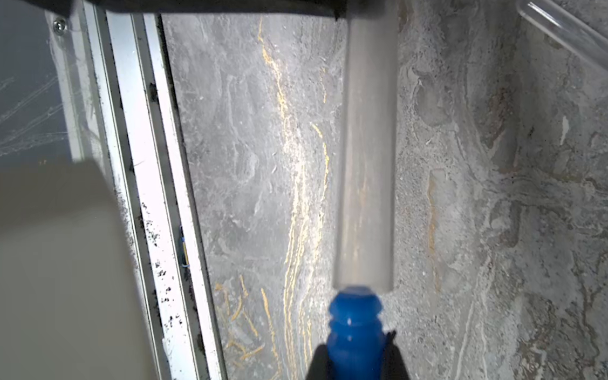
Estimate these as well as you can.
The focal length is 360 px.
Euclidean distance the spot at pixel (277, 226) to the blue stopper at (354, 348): 16.0 centimeters.
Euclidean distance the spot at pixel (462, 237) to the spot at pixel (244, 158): 14.6 centimeters.
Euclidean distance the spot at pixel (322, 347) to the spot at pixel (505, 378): 16.9 centimeters.
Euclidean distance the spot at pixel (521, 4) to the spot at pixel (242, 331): 25.8 centimeters.
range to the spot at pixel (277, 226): 24.5 centimeters.
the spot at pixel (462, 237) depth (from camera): 20.4 centimeters.
